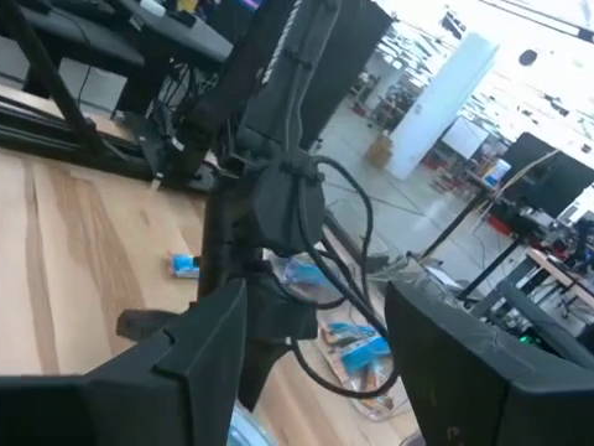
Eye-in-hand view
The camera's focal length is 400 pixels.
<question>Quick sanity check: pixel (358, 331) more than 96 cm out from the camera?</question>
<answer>Nope.</answer>
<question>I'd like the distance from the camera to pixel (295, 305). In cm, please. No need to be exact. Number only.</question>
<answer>32</answer>
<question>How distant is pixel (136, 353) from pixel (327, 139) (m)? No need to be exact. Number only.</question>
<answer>5.32</answer>
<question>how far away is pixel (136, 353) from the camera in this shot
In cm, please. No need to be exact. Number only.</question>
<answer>6</answer>
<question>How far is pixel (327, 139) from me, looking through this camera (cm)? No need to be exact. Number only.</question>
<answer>525</answer>
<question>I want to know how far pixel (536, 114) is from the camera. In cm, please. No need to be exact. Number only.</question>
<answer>437</answer>
